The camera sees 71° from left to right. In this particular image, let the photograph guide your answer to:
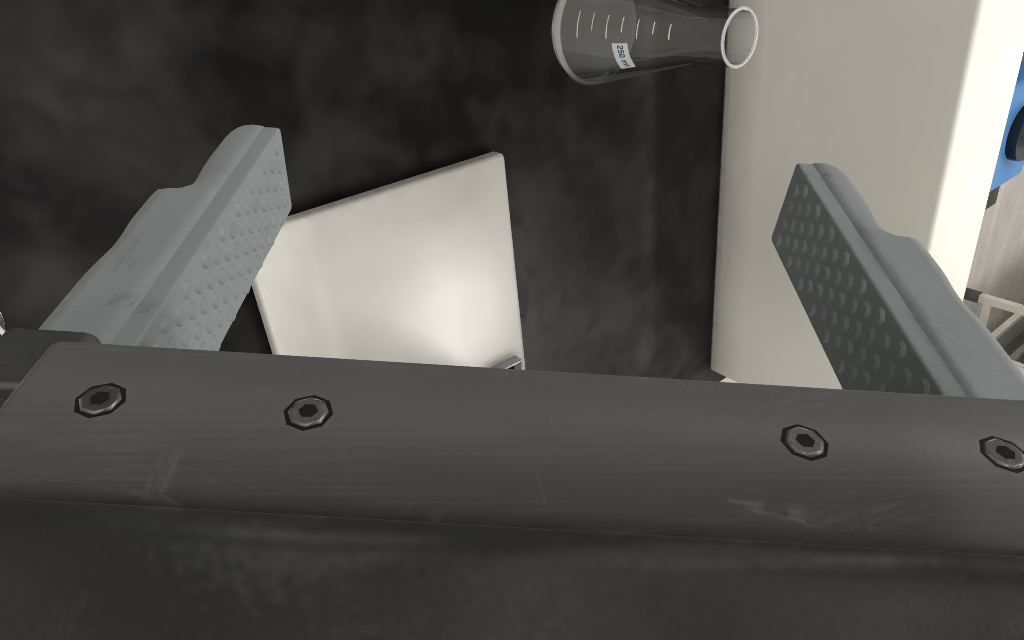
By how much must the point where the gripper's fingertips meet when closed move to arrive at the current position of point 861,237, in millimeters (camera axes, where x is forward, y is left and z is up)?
(-29, -59, -15)

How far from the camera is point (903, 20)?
0.53 metres

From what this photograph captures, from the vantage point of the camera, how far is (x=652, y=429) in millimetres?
73

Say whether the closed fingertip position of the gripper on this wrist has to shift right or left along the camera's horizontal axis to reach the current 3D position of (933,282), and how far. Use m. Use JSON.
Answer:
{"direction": "right", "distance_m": 0.066}

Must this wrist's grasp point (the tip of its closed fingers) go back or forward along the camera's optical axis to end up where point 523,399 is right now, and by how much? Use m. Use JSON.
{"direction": "back", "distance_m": 0.085}

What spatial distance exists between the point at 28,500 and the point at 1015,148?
1.09m

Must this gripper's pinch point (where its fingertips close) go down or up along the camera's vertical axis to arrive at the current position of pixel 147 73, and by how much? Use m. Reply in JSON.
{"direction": "up", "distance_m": 0.101}

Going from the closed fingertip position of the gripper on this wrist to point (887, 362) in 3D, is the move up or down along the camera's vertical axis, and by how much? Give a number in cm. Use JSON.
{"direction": "down", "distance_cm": 3.7}

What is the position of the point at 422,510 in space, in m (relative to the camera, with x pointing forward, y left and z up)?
(0.065, 0.008, -0.017)

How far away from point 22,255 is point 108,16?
131 millimetres

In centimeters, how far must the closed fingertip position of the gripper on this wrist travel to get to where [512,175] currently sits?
40.5

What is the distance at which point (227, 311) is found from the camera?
130 millimetres

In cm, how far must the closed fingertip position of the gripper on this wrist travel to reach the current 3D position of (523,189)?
41.5

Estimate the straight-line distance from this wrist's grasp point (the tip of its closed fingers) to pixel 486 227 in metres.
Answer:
0.38

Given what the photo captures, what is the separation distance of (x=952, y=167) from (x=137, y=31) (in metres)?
0.56

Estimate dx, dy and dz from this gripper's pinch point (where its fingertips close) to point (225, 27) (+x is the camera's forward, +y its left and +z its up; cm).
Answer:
(23.6, 16.4, 13.1)

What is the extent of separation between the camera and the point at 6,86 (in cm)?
34.6

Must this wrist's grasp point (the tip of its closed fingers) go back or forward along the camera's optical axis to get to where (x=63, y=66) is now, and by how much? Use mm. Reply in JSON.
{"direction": "forward", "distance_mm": 196}

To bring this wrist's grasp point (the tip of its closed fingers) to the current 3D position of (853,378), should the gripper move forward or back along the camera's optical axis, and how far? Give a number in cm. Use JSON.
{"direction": "back", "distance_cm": 3.6}

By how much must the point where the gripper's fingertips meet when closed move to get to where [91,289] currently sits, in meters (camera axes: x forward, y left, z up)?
(-0.056, 0.067, -0.026)
